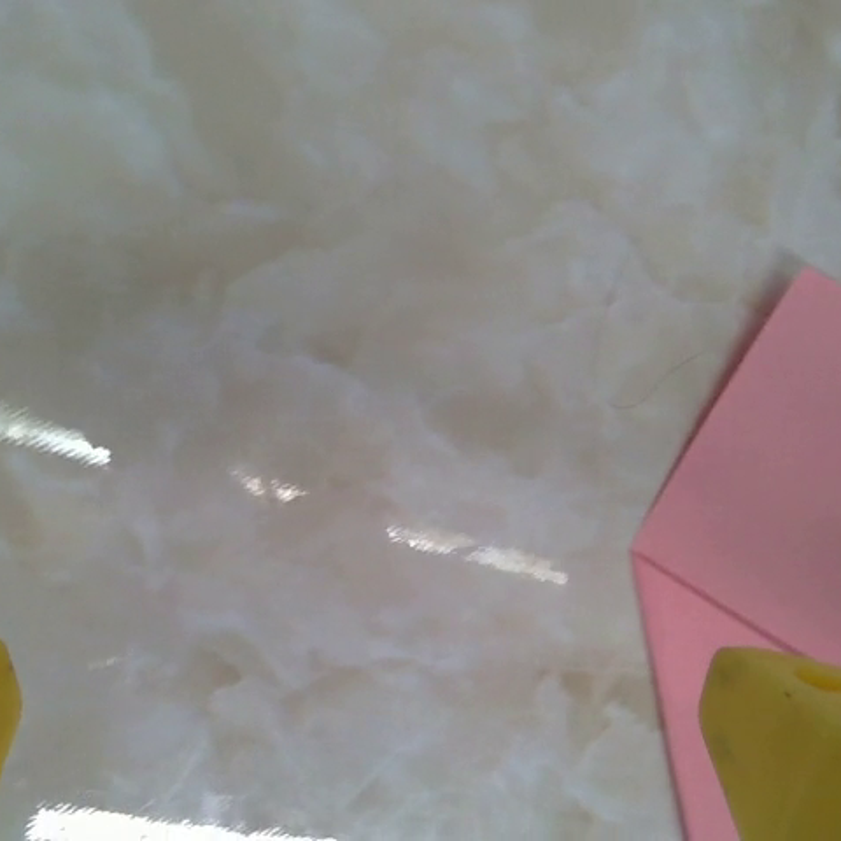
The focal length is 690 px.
The pink paper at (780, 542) is located 165 mm from the end effector's fingertips.
